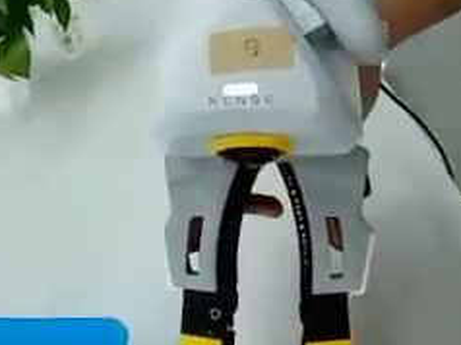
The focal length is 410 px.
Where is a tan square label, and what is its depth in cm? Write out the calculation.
Pixel: (264, 45)
Edges: (210, 53), (291, 45)
Size in pixels = √((291 - 210)² + (53 - 45)²) = 81 px
Real size ≈ 2.4 cm
Distance = focal length · real size / size in pixels = 410 · 2.4 / 81 = 12.1 cm
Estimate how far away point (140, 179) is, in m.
0.407
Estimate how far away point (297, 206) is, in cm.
17.8
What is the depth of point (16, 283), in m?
0.310
